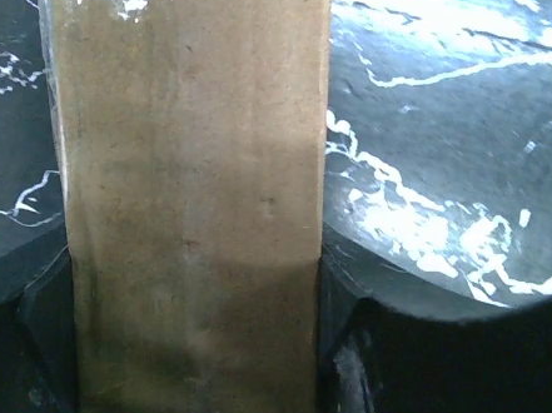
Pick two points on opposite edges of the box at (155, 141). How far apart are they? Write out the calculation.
Real size ≈ 5.0 cm
Opposite edges: (55, 141), (324, 141)
Size in pixels = 324 − 55 = 269 px
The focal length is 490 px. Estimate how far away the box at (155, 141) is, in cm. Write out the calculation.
Depth = focal length × real size / size in pixels = 490 × 5.0 / 269 = 9.1 cm
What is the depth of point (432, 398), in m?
0.065
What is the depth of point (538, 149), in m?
0.174
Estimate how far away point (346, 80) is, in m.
0.177
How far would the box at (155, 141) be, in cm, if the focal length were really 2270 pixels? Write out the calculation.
Depth = focal length × real size / size in pixels = 2270 × 5.0 / 269 = 42.2 cm
